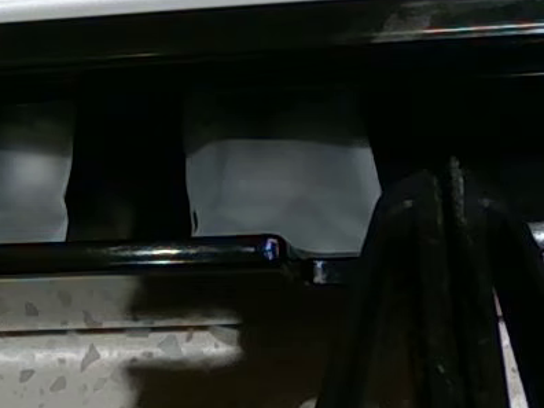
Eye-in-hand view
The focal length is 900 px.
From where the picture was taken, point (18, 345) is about 179mm away.
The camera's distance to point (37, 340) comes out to 178mm.
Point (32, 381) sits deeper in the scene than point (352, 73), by 55mm.
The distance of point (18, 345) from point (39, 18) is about 78mm.
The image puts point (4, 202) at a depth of 150mm.
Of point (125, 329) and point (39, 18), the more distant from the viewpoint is point (125, 329).
